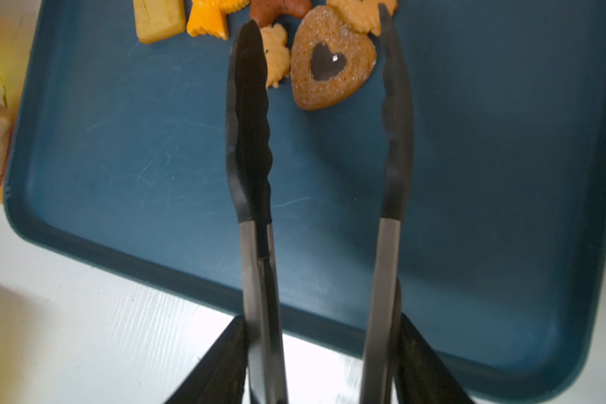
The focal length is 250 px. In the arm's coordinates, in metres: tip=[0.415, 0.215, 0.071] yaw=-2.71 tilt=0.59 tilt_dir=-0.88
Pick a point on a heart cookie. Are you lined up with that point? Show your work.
Heart cookie: pixel (333, 60)
Going straight down, the gripper lands at: (332, 288)
Offset right in the image ~ 0.003 m
Offset up in the image ~ 0.123 m
Image right, in the arm's axes = (cos(yaw), sin(yaw)) = (cos(-2.71), sin(-2.71)) = (-0.908, -0.418)
Image up, in the arm's axes = (-sin(yaw), cos(yaw)) = (0.418, -0.908)
Move = offset right * image right + offset up * image up = 0.003 * (-0.908, -0.418) + 0.123 * (0.418, -0.908) = (0.049, -0.113) m
Target = tip + move = (0.415, 0.215) + (0.049, -0.113) = (0.464, 0.102) m
Length of the move = sqrt(0.049**2 + (-0.113)**2) = 0.123 m
Lined up (within 0.02 m)? 0.123 >= 0.02, so no
